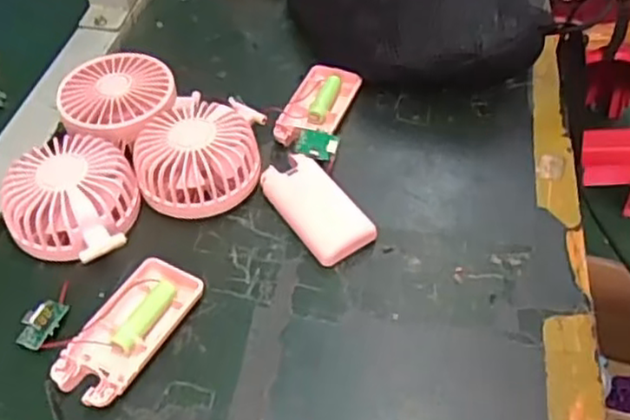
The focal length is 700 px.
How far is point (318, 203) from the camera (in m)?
0.474
